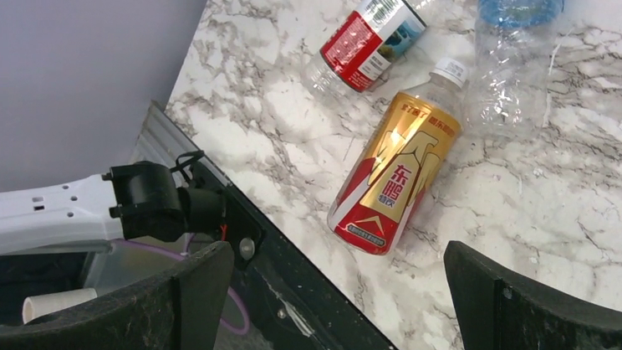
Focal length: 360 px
**Test: the bottle at x=393, y=173 width greater than 6 inches? Return a boolean.**
False

**wondering how long the bottle at x=393, y=173 is
Give it in inches. Reply in plain English.**
Measured along its longest side, the bottle at x=393, y=173 is about 7.1 inches.

